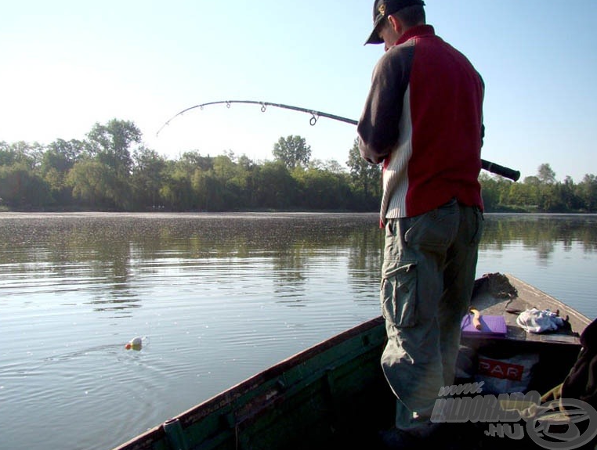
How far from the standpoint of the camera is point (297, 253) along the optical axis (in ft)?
67.7

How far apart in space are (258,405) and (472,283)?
1446mm

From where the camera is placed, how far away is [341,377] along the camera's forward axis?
159 inches

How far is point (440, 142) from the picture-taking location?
2702 mm

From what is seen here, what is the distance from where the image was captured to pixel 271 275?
15.0 meters

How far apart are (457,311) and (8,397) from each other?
534 centimetres

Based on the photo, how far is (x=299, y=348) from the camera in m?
8.09

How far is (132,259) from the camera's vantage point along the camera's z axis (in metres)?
18.1

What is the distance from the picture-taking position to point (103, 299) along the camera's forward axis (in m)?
11.4

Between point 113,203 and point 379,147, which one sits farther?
point 113,203

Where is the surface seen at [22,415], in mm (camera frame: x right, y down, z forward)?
(-2874, 1982, 5672)

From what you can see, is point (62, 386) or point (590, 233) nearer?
point (62, 386)

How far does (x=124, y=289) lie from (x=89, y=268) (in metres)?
4.04

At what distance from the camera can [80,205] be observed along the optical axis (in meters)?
76.6

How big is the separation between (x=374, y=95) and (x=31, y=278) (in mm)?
13360

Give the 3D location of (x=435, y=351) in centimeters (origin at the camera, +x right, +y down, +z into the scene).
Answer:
(69, 64, 274)

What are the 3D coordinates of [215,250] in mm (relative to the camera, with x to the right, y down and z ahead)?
(-3248, 977, 21203)

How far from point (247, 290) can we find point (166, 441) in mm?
9788

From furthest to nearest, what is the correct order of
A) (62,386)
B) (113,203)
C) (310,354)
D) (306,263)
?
(113,203) > (306,263) > (62,386) > (310,354)

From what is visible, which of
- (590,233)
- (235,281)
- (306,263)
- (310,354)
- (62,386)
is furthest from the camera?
(590,233)

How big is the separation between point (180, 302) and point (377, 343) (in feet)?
23.9

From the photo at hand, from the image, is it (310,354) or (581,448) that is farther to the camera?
(310,354)

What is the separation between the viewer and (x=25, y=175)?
7280 cm
